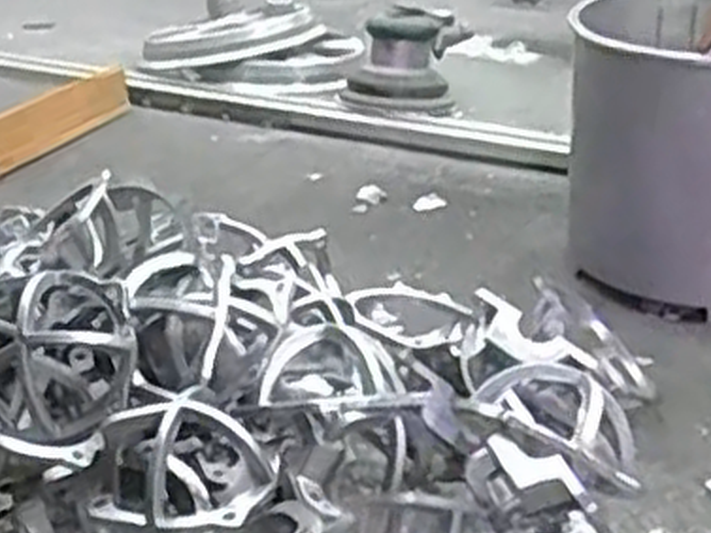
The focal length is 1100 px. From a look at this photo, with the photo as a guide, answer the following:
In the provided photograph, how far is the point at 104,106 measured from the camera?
3.570 ft

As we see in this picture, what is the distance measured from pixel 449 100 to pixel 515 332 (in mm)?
525

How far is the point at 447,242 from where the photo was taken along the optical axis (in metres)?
0.864

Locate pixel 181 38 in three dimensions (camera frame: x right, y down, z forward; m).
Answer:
(-0.191, -0.251, 1.201)

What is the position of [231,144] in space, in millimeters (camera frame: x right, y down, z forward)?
(-120, -118, 1055)

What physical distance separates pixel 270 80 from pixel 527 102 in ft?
0.857

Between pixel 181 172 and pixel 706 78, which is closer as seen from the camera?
pixel 706 78

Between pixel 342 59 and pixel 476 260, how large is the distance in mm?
429

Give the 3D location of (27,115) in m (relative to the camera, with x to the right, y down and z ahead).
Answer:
(-0.306, -0.141, 1.002)

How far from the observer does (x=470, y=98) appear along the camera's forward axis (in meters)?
1.134

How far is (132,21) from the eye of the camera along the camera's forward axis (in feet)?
5.039

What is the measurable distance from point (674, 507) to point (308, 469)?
0.196 meters

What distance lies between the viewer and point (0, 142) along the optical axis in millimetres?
986

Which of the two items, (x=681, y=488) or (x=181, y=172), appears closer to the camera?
(x=681, y=488)

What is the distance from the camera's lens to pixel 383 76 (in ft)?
3.601

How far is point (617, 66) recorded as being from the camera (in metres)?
0.722

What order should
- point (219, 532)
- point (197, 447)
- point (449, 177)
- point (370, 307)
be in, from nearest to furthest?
point (219, 532), point (197, 447), point (370, 307), point (449, 177)

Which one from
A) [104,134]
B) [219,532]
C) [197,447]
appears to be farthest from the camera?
[104,134]

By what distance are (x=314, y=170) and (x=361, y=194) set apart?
8.0 cm

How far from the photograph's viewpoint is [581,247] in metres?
0.791

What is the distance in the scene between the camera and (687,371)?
68.9 centimetres

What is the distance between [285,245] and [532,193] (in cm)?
32.7

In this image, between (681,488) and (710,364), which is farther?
(710,364)
